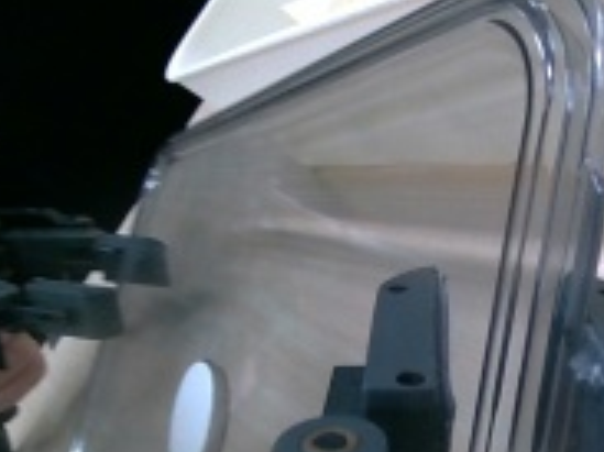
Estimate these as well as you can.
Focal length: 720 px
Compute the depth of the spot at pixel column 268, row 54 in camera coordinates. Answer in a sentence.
The image puts the spot at pixel column 268, row 54 at a depth of 232 millimetres.
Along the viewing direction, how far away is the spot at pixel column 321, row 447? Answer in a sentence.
The camera is separated from the spot at pixel column 321, row 447 by 73 millimetres.
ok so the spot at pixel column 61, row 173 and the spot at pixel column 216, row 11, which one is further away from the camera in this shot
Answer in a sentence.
In terms of distance to the camera, between the spot at pixel column 61, row 173 and the spot at pixel column 216, row 11 the larger belongs to the spot at pixel column 61, row 173.
